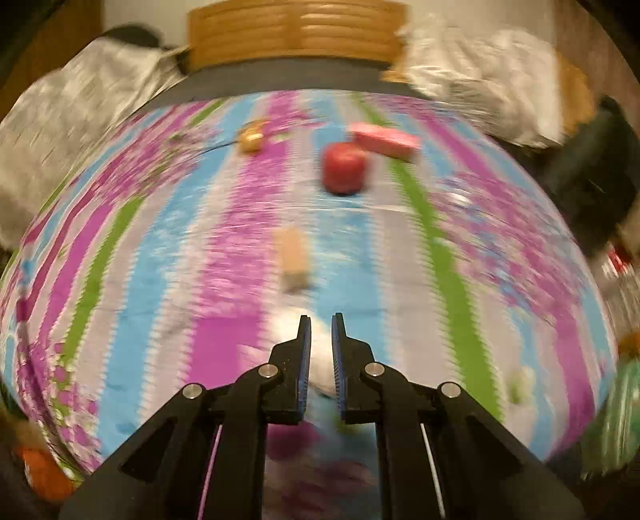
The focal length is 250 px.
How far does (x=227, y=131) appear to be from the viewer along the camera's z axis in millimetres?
459

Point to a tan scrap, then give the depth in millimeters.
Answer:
[294, 256], 220 millimeters

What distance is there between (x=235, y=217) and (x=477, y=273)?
305mm

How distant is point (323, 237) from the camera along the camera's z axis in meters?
0.275

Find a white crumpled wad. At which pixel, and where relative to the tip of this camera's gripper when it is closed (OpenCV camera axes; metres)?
(320,367), offset (-0.002, 0.045, 0.048)

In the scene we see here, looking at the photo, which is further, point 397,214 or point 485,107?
point 485,107

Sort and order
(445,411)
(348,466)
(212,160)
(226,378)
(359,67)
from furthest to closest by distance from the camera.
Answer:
(359,67) → (212,160) → (226,378) → (348,466) → (445,411)

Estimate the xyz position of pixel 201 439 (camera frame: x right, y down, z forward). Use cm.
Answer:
(-3.5, 5.1, 5.1)

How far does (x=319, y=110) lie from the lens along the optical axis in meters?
0.554

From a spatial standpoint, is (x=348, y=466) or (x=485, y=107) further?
(x=485, y=107)

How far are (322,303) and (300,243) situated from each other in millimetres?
59

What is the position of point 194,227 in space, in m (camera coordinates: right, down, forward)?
(-0.161, -0.047, 0.276)

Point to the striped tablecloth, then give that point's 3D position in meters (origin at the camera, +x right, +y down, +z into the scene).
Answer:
(224, 248), at (-0.109, -0.018, 0.257)

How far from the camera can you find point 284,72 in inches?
34.41

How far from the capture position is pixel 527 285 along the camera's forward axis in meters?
0.243

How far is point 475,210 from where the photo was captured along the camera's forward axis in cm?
32.7

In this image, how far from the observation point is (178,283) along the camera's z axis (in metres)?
0.228

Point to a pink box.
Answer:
[386, 140]

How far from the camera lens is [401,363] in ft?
0.642

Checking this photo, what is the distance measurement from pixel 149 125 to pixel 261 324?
0.787 meters

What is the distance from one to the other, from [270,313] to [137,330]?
0.145 metres
